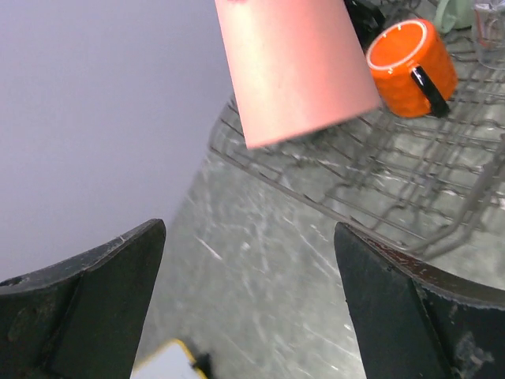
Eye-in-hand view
<question>Suppose both were swapped for identical balls at the same spots. Which ball would appear tinier, the orange mug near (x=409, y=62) or the pink tumbler? Answer in JSON.</question>
<answer>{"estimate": "the orange mug"}</answer>
<question>For the pink tumbler to have a smaller x coordinate than the orange mug, which way must the x-axis increase across the image: left or right? Answer in JSON.</question>
<answer>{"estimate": "right"}</answer>
<question>Would pulling the pink tumbler toward the orange mug mean dragging it to the right in the image? Answer in JSON.</question>
<answer>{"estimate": "yes"}</answer>
